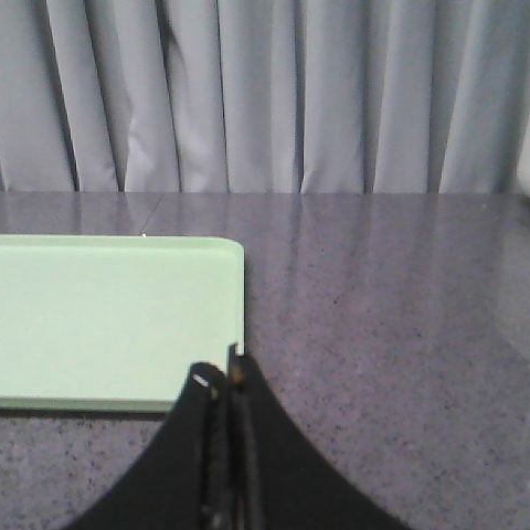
jaw tips to the light-green tray at (91, 322) forward along the gripper's pointing direction: 25 cm.
the light-green tray at (91, 322) sideways correction: Left 9 cm.
